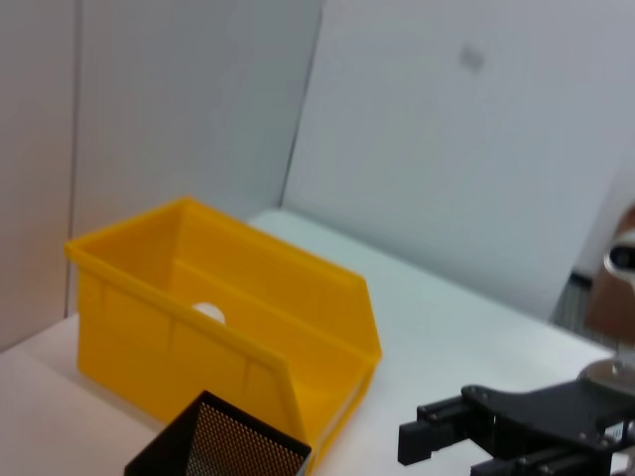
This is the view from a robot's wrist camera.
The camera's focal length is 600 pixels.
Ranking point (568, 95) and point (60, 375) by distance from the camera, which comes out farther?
Point (568, 95).
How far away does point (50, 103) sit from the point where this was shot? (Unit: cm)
44.5 centimetres.
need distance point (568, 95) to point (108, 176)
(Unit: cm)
51.1 centimetres.
